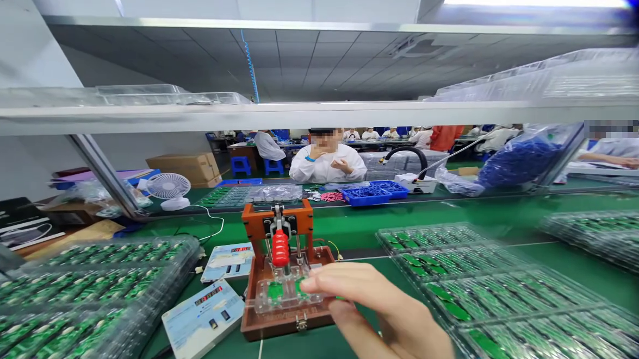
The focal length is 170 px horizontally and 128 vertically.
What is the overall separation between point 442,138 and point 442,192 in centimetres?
343.3

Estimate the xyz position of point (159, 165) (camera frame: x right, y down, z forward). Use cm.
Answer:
(-180.4, -20.8, 181.5)

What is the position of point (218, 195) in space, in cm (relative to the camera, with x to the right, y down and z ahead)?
(-58.0, 12.0, 93.2)

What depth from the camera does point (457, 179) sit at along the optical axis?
1.070 meters

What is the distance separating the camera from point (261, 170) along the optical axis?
4112 millimetres

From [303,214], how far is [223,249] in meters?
0.342

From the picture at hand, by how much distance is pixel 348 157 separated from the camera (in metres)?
1.188

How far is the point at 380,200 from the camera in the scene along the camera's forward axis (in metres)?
0.810

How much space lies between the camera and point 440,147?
3957 mm

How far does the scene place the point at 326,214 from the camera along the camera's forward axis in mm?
1020

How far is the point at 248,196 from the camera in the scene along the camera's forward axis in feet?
2.799

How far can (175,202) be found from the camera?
0.799 metres

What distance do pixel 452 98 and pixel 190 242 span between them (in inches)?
36.90

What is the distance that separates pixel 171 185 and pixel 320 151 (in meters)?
0.811

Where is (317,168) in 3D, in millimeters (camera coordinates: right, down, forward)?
(-19, -102, 1171)

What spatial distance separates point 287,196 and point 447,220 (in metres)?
1.102

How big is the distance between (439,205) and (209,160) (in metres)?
2.490

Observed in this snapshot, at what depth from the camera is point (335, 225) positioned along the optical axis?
3.390 feet
